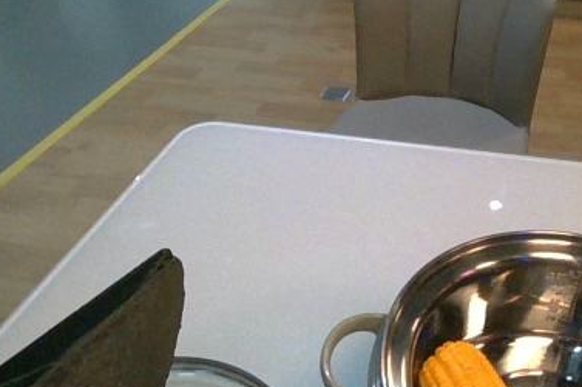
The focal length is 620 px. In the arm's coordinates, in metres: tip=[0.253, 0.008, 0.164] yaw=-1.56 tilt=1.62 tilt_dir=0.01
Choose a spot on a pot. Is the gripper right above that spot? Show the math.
Pot: pixel (389, 363)
Spot straight below the gripper: below the image
Error right in the image ≈ 0.002 m
Error up in the image ≈ 0.181 m
Image right, in the arm's axes = (cos(yaw), sin(yaw)) = (cos(-1.56), sin(-1.56)) = (0.011, -1.000)
Image up, in the arm's axes = (-sin(yaw), cos(yaw)) = (1.000, 0.011)
Move = error right * image right + error up * image up = 0.002 * (0.011, -1.000) + 0.181 * (1.000, 0.011) = (0.181, 0.000) m
New position = tip + move = (0.253, 0.008) + (0.181, 0.000) = (0.434, 0.008) m
Length of the move = sqrt(0.181^2 + 0.000^2) = 0.181 m
Lined up (within 0.02 m)? 0.181 >= 0.02, so no
